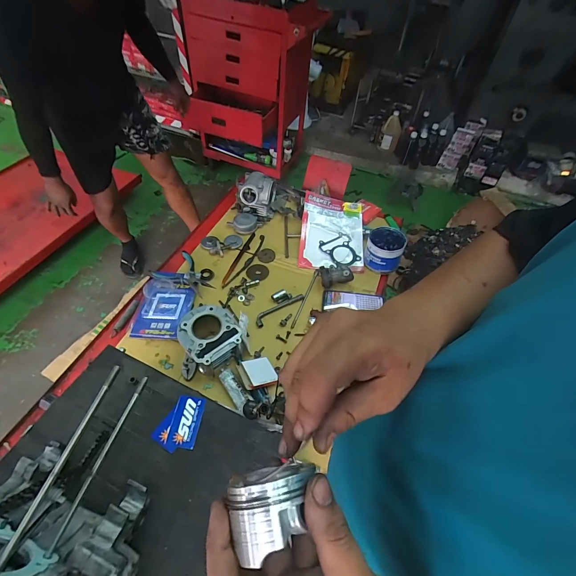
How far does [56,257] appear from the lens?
63.69 inches

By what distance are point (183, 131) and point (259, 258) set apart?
5.746ft

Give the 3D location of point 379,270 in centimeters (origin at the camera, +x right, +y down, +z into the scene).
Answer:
(26.1, -5.0, 91.4)

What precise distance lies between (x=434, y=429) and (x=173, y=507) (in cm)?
37.0

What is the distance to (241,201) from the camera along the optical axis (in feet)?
3.327

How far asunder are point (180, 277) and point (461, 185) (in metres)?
2.468

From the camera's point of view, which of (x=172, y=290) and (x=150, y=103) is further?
(x=150, y=103)

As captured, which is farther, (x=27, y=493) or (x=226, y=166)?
(x=226, y=166)

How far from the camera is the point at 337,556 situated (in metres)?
0.169

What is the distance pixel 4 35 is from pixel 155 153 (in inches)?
22.75

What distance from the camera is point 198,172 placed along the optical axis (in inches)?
89.30

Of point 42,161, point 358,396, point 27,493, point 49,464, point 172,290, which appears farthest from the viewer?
point 42,161

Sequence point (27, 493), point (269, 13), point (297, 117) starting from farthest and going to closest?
point (297, 117) → point (269, 13) → point (27, 493)

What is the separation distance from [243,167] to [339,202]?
4.765ft

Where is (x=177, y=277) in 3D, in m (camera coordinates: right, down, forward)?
(-0.291, -0.028, 0.850)

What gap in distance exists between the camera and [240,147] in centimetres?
217.3

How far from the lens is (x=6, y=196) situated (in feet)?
5.583

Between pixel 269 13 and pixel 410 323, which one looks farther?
pixel 269 13

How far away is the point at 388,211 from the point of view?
2.175 m

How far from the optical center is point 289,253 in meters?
0.960

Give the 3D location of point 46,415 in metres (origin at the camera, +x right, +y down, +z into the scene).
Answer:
(-0.367, 0.193, 0.489)

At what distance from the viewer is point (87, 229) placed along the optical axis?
1680mm

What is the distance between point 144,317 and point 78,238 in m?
1.202
